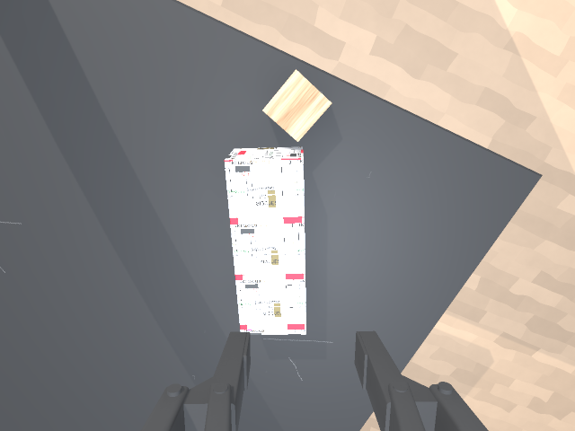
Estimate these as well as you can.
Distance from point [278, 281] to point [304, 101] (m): 0.18 m
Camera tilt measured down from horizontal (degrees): 69 deg
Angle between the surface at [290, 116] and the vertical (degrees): 90 deg
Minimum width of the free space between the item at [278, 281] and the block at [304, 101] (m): 0.01 m
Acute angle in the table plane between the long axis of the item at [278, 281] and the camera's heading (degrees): 6 deg
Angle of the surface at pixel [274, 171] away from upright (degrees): 90 deg
